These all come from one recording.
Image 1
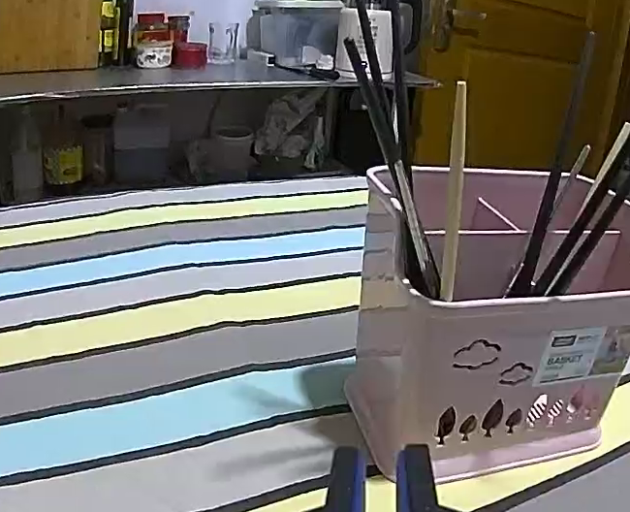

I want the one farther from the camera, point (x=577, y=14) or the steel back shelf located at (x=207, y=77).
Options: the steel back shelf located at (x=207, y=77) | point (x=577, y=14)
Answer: point (x=577, y=14)
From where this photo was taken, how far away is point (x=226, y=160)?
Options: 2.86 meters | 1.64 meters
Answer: 1.64 meters
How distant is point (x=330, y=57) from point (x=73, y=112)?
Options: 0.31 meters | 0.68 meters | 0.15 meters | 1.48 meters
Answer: 0.68 meters
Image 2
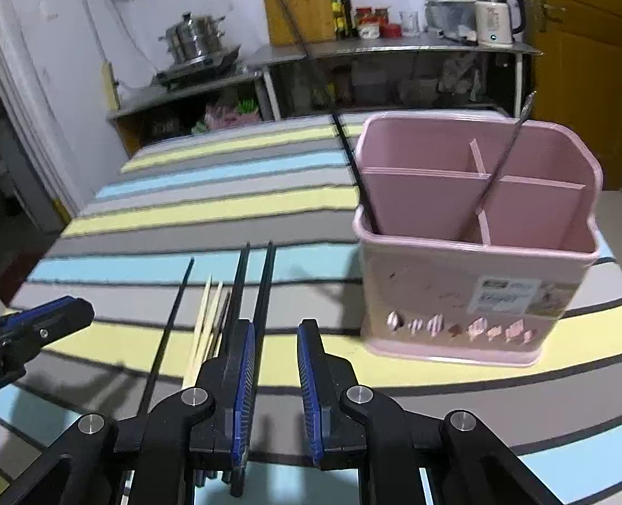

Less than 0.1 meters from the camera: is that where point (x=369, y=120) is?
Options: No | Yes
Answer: No
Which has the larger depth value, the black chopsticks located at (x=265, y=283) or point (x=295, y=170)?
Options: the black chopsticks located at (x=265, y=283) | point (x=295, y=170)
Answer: point (x=295, y=170)
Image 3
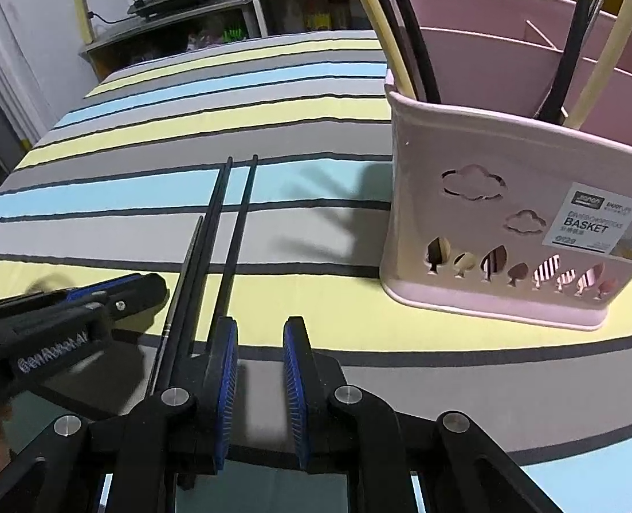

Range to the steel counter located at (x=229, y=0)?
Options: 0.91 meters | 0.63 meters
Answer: 0.91 meters
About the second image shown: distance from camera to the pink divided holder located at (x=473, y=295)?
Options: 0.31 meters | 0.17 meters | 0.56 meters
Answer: 0.17 meters
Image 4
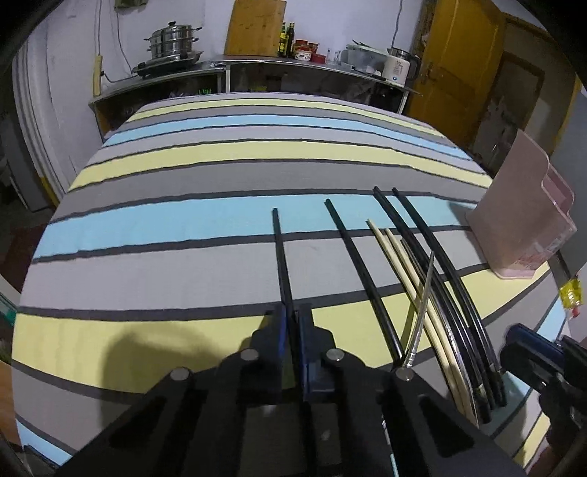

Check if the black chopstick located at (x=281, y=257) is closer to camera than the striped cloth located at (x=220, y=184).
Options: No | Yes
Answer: Yes
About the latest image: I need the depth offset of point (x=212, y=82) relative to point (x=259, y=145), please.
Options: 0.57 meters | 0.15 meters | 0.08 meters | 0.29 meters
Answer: 0.57 meters
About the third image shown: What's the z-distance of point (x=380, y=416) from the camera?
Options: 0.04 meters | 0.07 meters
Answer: 0.07 meters
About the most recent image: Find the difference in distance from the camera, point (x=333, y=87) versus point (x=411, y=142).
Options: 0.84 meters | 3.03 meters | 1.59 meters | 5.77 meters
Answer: 0.84 meters
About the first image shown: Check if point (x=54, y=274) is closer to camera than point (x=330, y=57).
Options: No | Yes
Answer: Yes
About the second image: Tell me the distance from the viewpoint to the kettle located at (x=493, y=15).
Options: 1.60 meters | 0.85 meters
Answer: 0.85 meters
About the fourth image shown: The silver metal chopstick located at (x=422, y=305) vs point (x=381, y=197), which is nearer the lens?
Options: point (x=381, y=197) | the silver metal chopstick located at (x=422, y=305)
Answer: the silver metal chopstick located at (x=422, y=305)
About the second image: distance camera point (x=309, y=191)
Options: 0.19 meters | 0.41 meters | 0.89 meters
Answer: 0.41 meters
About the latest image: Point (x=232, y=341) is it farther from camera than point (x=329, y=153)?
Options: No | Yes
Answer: No
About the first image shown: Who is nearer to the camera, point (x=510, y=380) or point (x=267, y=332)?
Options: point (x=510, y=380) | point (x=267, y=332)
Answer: point (x=510, y=380)
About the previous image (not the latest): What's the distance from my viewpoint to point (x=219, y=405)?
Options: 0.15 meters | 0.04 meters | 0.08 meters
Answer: 0.08 meters
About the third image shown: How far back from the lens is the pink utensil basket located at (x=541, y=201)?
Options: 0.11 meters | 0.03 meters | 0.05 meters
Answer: 0.11 meters
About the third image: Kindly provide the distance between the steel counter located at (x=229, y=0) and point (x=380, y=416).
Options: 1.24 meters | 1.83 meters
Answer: 1.24 meters
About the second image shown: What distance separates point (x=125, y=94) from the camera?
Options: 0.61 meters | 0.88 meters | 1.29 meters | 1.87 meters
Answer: 1.29 meters
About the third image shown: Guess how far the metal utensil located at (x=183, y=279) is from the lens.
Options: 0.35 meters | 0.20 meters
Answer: 0.20 meters
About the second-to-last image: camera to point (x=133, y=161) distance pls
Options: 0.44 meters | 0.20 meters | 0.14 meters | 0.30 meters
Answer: 0.30 meters
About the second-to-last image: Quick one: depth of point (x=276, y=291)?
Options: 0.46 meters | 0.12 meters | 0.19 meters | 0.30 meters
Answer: 0.19 meters
